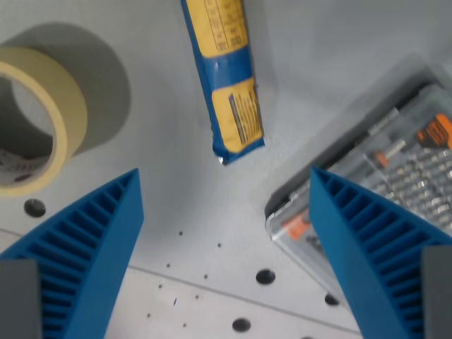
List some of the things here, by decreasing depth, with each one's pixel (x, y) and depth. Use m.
- clear plastic case: [405, 157]; 0.329 m
- masking tape roll: [54, 87]; 0.285 m
- blue and yellow packet: [217, 29]; 0.276 m

